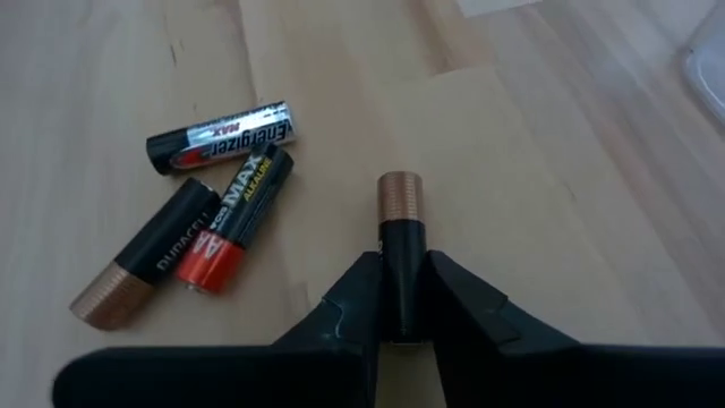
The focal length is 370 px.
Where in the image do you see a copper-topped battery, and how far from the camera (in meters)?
(401, 245), 0.091 meters

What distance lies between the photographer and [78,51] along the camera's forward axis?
5.29 inches

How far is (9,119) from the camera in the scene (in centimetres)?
12.3

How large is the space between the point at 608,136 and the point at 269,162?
0.332 feet

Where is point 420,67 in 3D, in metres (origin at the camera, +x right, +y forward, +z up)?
(0.019, 0.125, 0.047)

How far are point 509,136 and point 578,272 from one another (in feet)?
0.144

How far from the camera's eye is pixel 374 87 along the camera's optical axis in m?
0.122

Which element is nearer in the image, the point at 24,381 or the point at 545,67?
the point at 24,381

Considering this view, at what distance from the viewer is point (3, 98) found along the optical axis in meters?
0.127

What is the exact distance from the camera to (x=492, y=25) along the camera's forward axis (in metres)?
0.131

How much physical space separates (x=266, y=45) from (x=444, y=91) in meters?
0.065

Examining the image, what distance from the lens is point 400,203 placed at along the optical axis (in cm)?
9.4

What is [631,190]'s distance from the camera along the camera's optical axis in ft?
0.341

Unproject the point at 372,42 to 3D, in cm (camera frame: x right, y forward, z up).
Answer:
(0.3, 13.0, 5.8)

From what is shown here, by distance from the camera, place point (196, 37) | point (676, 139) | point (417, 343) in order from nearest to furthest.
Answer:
point (417, 343) < point (676, 139) < point (196, 37)

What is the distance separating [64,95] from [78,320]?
8.0 cm

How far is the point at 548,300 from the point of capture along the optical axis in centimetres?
9.3

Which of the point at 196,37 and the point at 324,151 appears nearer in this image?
the point at 324,151
